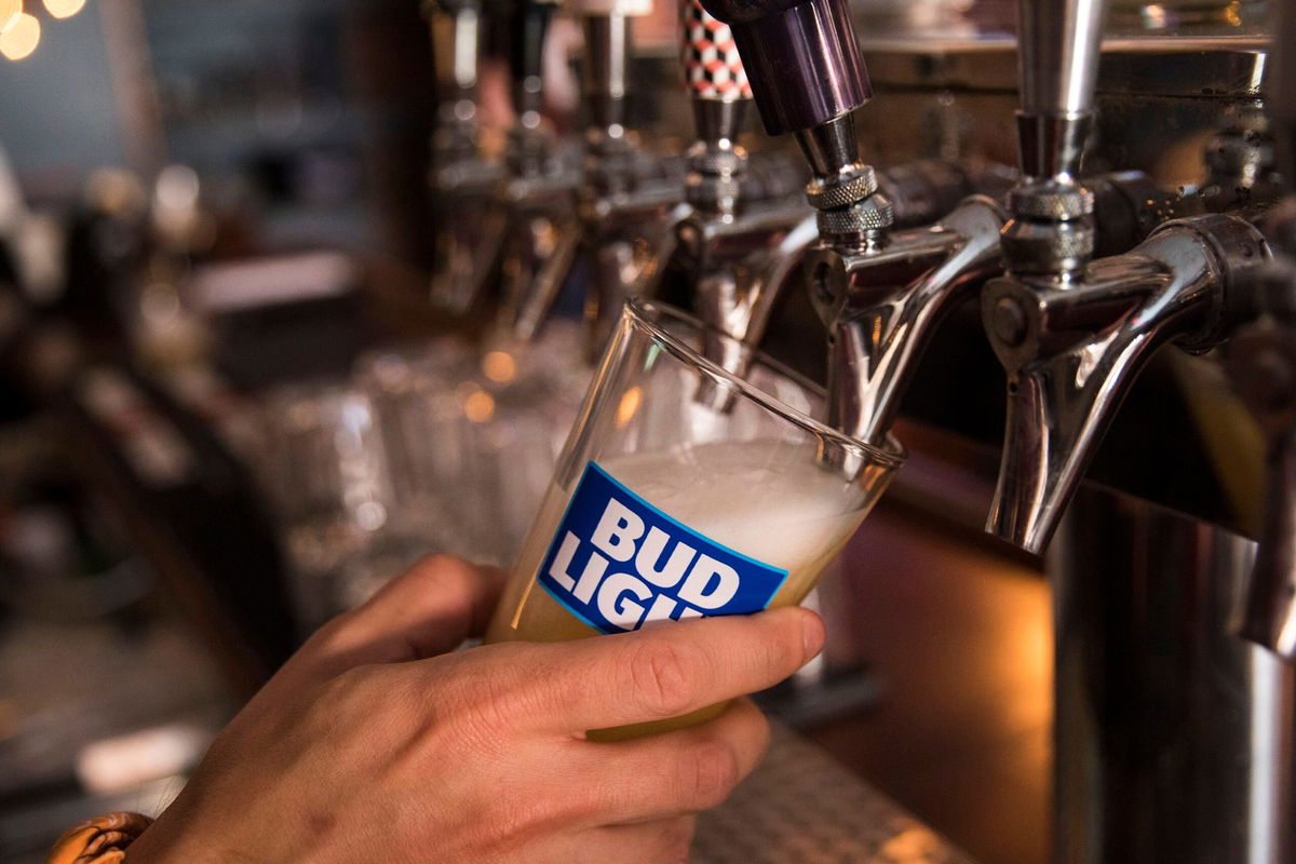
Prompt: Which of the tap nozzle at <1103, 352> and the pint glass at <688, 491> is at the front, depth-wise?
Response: tap nozzle

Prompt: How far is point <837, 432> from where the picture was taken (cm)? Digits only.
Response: 51.7

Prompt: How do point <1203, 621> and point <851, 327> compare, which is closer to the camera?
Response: point <851, 327>

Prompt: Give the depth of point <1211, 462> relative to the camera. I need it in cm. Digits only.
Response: 55.4

